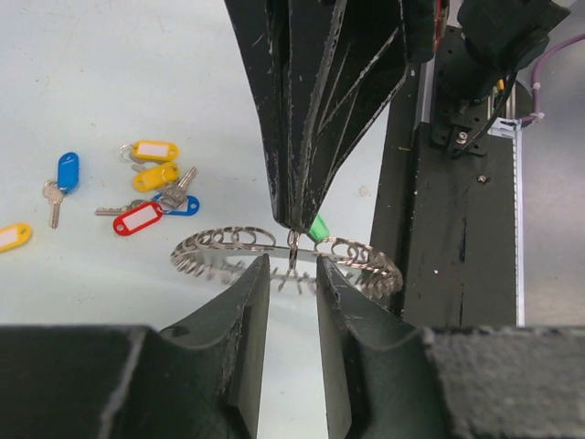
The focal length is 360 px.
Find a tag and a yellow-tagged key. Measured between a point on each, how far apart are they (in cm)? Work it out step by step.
Tag: at (147, 214), depth ≈ 35.1 cm
Yellow-tagged key: at (151, 178), depth ≈ 36.7 cm
Offset in the image plane ≈ 3.7 cm
Depth offset = 36.7 − 35.1 = 1.6 cm
Total distance = √(offset in the image plane² + depth offset²) = √(3.7² + 1.6²) = 4.0 cm
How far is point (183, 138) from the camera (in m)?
0.397
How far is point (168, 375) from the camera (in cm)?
4.3
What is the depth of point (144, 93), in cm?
41.2
